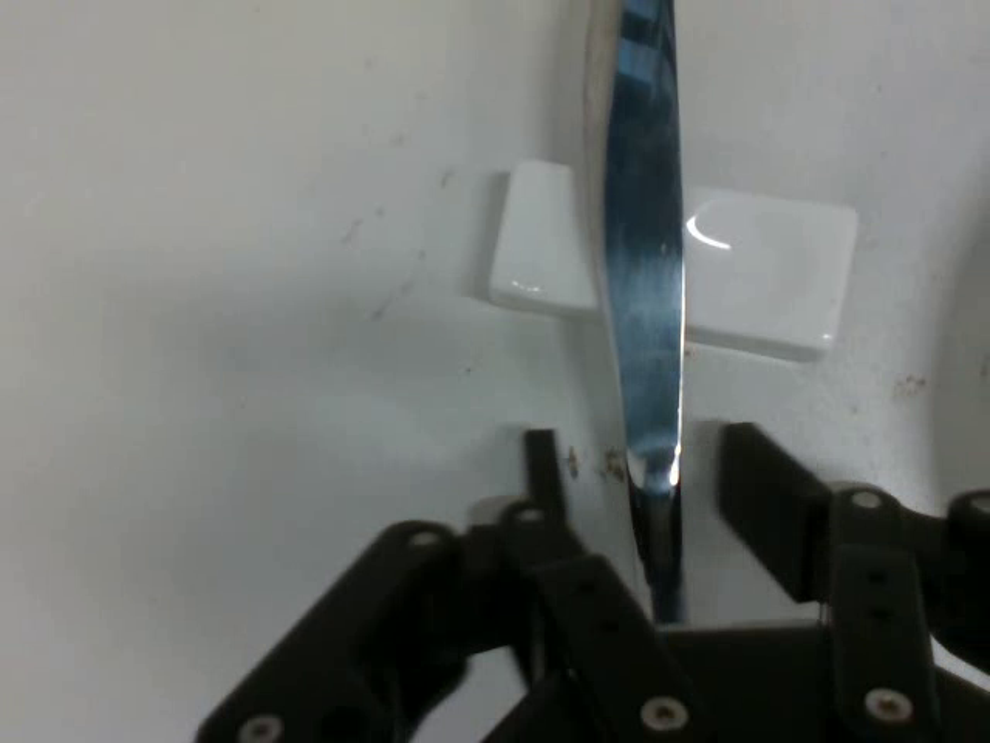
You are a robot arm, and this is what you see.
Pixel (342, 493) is 0.0 inches above the table.
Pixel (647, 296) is 0.7 inches above the table.
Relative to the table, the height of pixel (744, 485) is 1.1 inches.
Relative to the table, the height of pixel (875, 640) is 4.1 inches.
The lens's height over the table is 8.4 inches.
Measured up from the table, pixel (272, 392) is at 0.0 inches.
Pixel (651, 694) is 4.5 inches above the table.
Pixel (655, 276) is 0.7 inches above the table.
